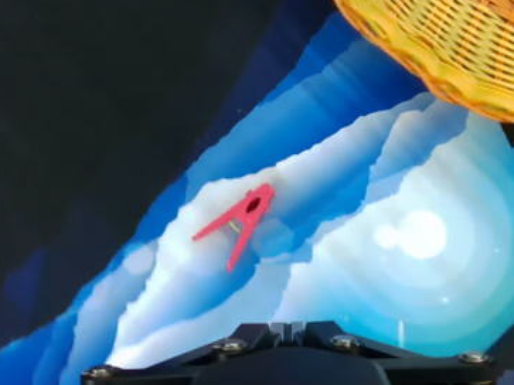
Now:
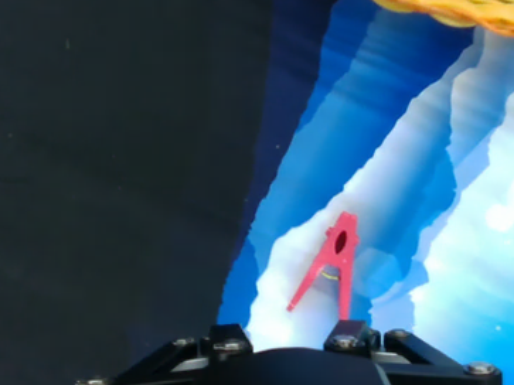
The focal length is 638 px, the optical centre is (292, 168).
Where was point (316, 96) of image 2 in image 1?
[286, 82]
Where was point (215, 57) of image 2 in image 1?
[219, 18]
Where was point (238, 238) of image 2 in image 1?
[179, 170]
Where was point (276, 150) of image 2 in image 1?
[236, 113]
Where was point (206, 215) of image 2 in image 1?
[161, 141]
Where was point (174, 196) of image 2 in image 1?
[143, 116]
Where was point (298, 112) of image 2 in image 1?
[266, 89]
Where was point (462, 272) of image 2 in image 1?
[339, 266]
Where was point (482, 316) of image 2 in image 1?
[339, 305]
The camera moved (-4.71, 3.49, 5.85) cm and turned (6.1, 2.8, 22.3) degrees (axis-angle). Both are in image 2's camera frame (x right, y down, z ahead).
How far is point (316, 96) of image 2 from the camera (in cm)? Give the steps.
Same point in image 1: (286, 82)
Lens distortion: small
With the camera's turn undone = (286, 82) rotated by (-6.1, -2.8, -22.3) degrees = (237, 163)
Shift in x = 237 - 316 = -79 px
Pixels from centre = 237 - 292 = -55 px
Depth = (focal length * move right - pixels from centre * move ahead) / shift = (638 * (-4.71) - (-55) * 5.85) / (-79) = (-3004.98 - (-321.75)) / (-79) = -2683.23 / (-79) = 34.0 cm
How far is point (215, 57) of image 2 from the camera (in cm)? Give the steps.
Same point in image 1: (219, 18)
Lens distortion: small
With the camera's turn undone = (219, 18) rotated by (-6.1, -2.8, -22.3) degrees = (151, 130)
Shift in y = 130 - 57 = 73 px
Pixels from centre = 130 - 168 = -38 px
Depth = (focal length * move down - pixels from centre * move ahead) / shift = (638 * 3.49 - (-38) * 5.85) / 73 = (2226.62 - (-222.3)) / 73 = 2448.92 / 73 = 33.5 cm
